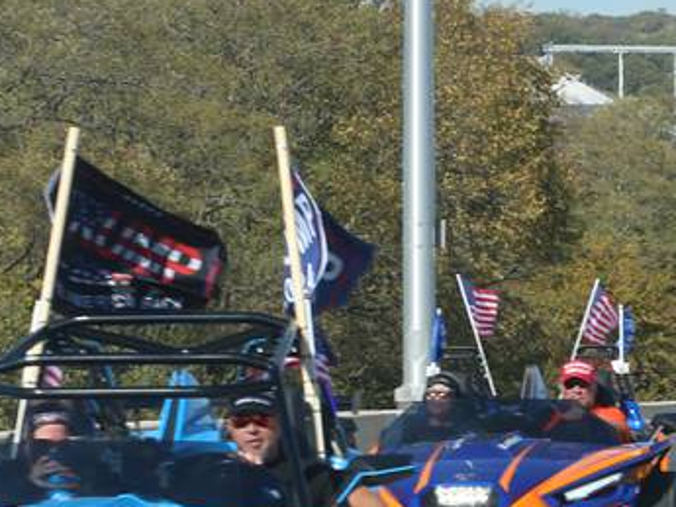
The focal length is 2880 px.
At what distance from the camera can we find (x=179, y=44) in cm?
5076

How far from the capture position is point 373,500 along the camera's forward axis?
12.1 m

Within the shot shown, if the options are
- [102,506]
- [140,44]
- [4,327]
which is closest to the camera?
[102,506]

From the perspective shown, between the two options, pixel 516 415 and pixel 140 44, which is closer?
pixel 516 415

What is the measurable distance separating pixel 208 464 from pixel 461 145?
46458 millimetres

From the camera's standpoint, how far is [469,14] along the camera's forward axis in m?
59.1

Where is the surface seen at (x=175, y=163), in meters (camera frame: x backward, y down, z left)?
(-47.46, -1.48, 2.66)

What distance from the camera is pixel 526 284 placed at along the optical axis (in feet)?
206

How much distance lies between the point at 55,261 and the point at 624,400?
17.0 feet

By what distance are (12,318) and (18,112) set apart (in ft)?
15.8

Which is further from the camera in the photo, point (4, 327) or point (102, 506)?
point (4, 327)

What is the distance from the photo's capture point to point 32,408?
417 inches

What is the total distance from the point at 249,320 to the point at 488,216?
46259 mm

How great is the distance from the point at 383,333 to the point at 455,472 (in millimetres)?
37449

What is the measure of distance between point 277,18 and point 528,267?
437 inches

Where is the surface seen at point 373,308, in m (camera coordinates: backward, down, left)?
(-52.18, 0.99, -0.64)

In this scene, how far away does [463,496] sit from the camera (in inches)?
586

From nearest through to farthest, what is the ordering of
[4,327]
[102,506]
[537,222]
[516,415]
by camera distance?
[102,506] < [516,415] < [4,327] < [537,222]

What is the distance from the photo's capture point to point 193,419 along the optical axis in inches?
436

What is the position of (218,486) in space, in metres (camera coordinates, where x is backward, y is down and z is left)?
(-9.82, 0.79, 0.41)

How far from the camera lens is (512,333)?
59.4m

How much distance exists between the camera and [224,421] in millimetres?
11270

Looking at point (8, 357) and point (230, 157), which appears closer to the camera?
point (8, 357)
